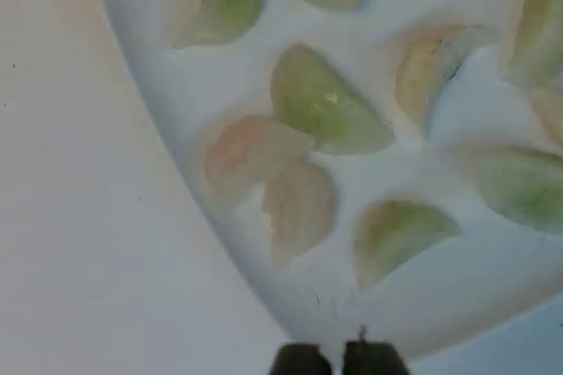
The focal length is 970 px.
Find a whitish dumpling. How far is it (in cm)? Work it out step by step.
Location: (402, 226)
Opposite edges: (354, 257), (434, 207)
Span in pixels = √((434 − 354)² + (257 − 207)²) = 94 px
Real span ≈ 3.8 cm
Distance from the camera = focal length × real span ÷ span in pixels = 970 × 3.8 ÷ 94 = 39.2 cm
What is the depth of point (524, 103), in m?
0.42
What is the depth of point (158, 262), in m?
0.39
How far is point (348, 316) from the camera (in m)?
0.38
